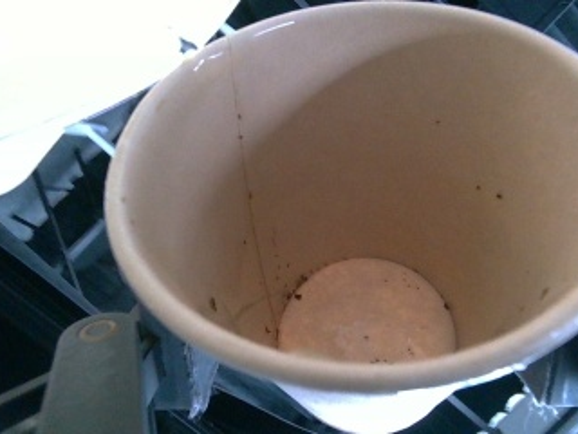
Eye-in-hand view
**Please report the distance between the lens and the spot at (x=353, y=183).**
13.8 centimeters

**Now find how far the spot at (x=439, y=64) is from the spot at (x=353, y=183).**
5.5 centimeters

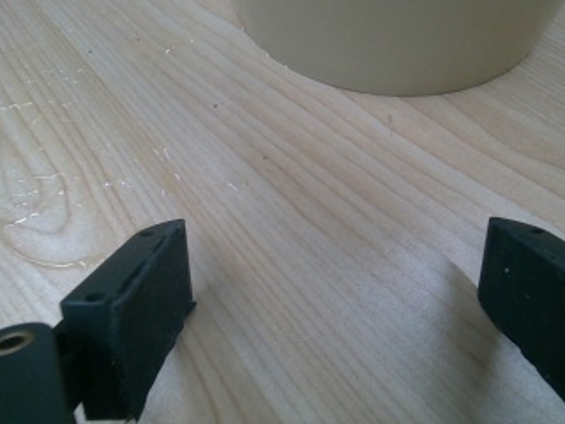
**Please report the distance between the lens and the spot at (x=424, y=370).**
9.2 centimeters

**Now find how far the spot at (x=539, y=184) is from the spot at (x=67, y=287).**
14.2 centimeters

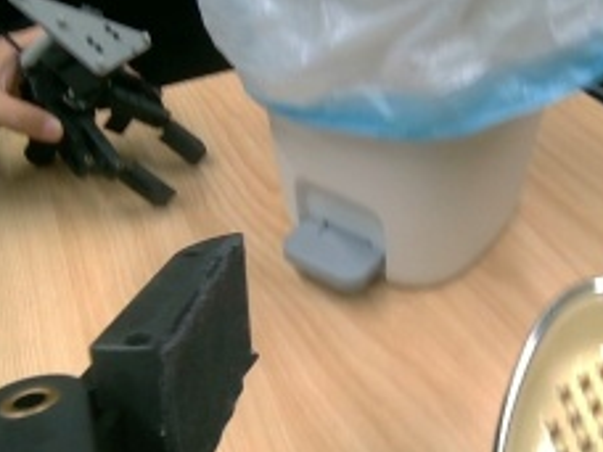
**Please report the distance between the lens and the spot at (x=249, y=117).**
57.9 centimeters

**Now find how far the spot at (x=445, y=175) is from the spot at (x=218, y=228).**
20.6 centimeters

